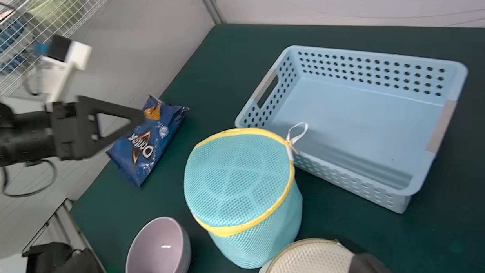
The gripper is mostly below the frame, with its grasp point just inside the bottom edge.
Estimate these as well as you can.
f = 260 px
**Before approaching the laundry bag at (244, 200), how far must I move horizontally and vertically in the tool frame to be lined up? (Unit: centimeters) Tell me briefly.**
Go 3.1 cm right and 15.1 cm down.

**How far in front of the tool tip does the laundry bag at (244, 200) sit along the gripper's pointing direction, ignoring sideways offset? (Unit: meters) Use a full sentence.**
The remaining forward travel before the fingers are even with the laundry bag at (244, 200) is 0.200 m.

